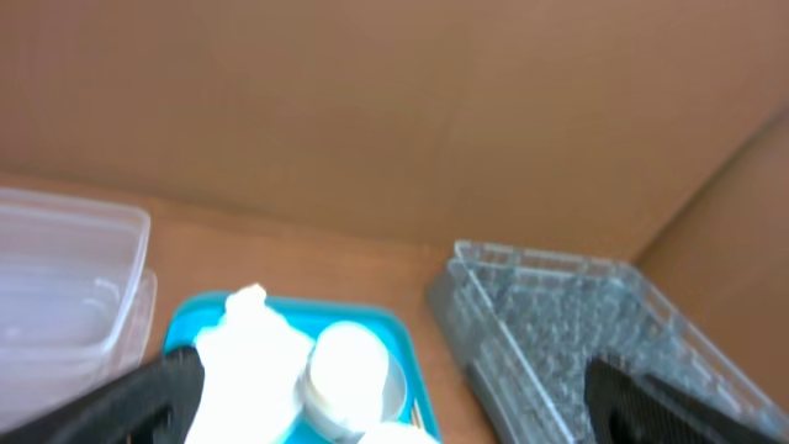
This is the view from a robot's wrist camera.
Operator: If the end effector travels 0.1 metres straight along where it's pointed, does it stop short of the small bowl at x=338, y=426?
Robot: yes
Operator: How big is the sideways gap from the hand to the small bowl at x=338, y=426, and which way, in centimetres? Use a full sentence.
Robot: Lining my fingers up with the small bowl at x=338, y=426 takes a sideways move of 5.8 centimetres to the left.
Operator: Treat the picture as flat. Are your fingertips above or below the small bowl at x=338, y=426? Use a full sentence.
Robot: In the picture, the fingertips are above the small bowl at x=338, y=426.
